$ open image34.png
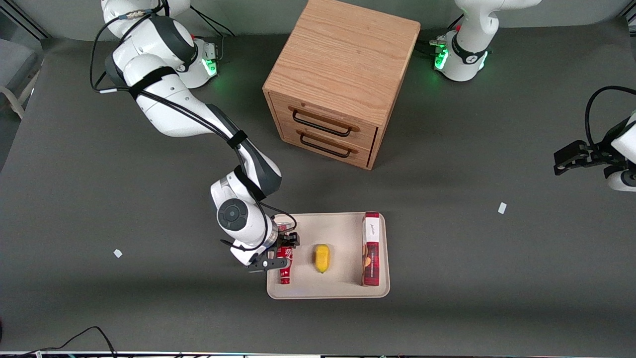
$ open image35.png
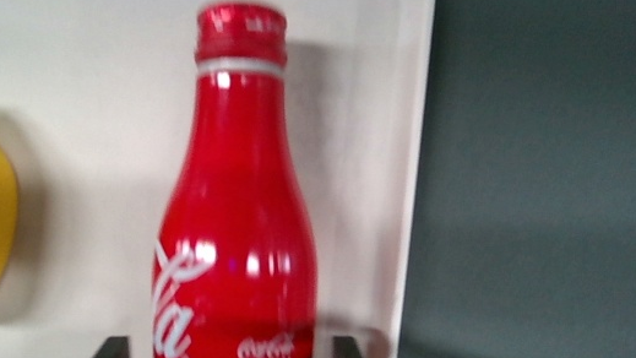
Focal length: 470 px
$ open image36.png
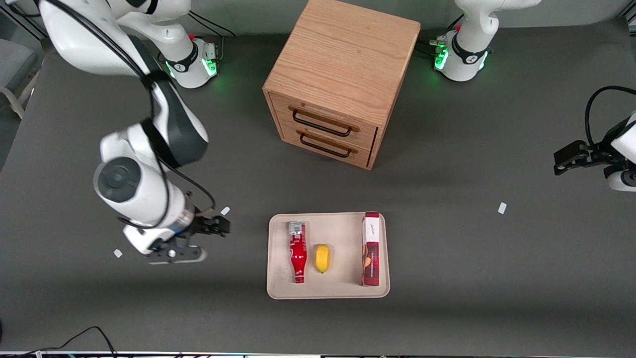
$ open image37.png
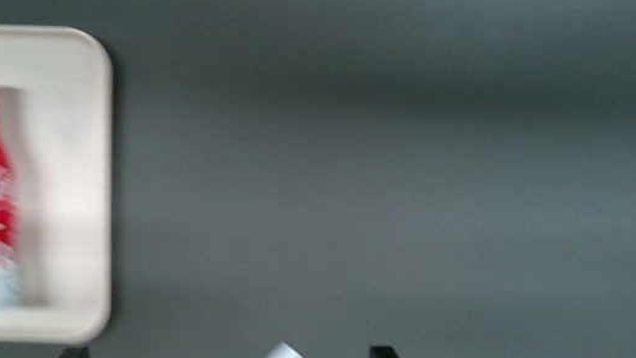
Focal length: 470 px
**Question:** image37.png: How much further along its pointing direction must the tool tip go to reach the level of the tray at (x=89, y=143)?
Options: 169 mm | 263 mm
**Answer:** 263 mm

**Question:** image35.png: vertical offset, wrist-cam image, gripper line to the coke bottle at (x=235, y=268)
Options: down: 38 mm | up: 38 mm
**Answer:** up: 38 mm

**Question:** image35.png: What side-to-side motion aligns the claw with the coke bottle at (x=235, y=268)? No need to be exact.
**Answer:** right: 5 mm

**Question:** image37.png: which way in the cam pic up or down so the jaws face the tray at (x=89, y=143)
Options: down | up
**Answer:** up

